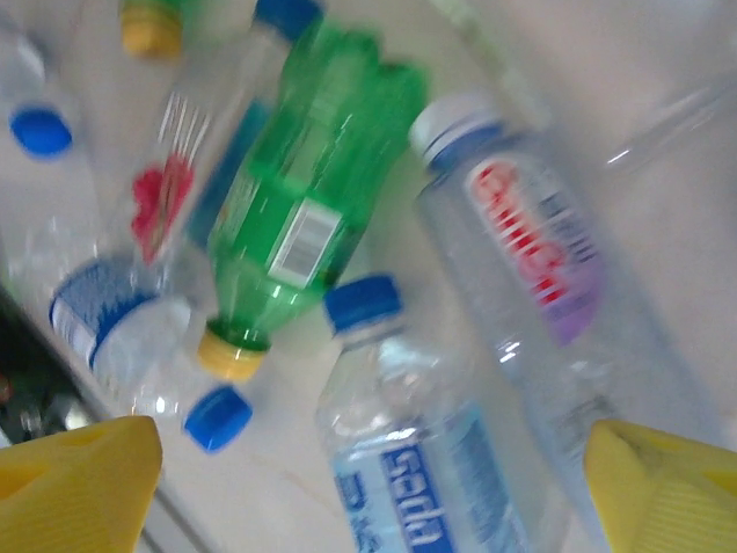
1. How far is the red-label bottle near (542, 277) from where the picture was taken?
About 14.2 centimeters
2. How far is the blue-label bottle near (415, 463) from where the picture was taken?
About 15.7 centimeters
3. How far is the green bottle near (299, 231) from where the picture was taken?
About 17.8 centimeters
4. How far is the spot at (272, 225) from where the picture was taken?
About 17.7 centimeters
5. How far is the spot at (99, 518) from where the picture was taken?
About 7.5 centimeters
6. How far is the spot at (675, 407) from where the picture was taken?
About 14.5 centimeters
